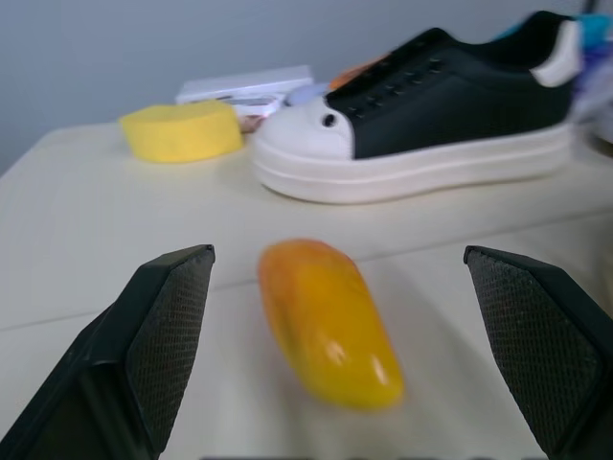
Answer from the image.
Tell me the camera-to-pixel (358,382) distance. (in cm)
~14.9 cm
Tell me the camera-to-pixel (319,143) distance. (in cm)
~29.2 cm
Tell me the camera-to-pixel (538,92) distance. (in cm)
~25.8 cm
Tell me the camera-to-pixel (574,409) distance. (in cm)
~6.2 cm
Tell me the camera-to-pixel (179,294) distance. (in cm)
~7.7 cm
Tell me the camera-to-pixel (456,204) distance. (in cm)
~27.9 cm
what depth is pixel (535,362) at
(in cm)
~7.2 cm
